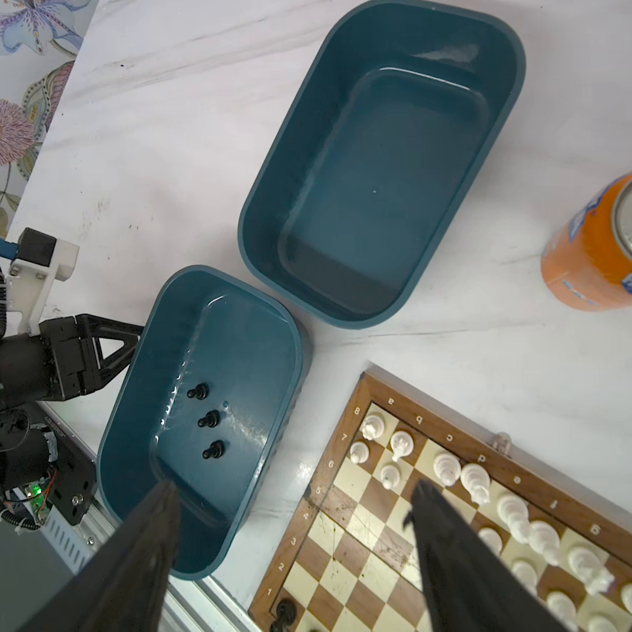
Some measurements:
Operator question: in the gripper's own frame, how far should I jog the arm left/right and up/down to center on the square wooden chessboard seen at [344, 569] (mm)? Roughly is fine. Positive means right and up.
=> 47, -240
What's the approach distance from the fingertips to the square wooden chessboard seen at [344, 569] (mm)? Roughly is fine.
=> 110
